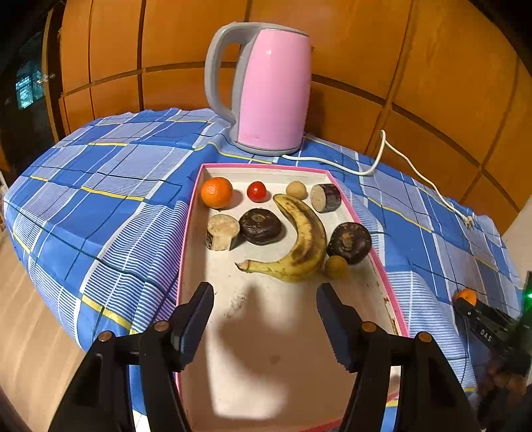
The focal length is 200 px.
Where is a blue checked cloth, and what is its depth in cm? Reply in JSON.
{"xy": [95, 215], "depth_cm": 21.5}
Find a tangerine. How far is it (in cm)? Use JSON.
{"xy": [216, 191], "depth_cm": 22.3}
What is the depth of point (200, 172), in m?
0.245
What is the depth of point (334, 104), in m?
0.411
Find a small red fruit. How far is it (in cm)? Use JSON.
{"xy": [257, 192], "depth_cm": 25.0}
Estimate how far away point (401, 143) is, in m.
0.415
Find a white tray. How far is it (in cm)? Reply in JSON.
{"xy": [265, 369], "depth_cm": 13.4}
